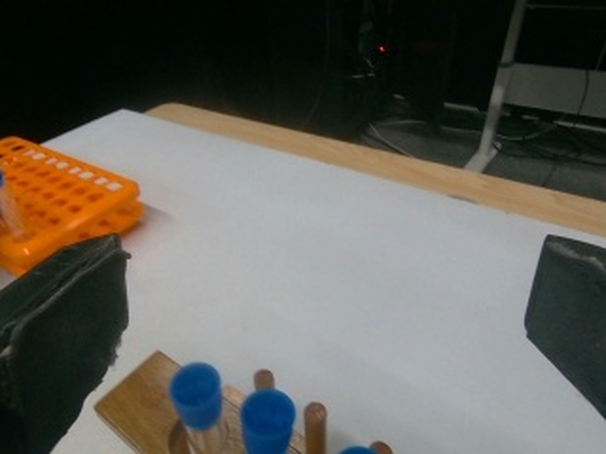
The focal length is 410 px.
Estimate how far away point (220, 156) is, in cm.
53.0
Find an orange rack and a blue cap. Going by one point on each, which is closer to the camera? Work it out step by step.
Orange rack: pixel (78, 203), depth ≈ 37.2 cm
Blue cap: pixel (196, 392), depth ≈ 12.9 cm
Compare the depths: 12.9 < 37.2
Closer to the camera: blue cap
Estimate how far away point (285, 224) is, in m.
0.405
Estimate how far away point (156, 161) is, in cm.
52.8
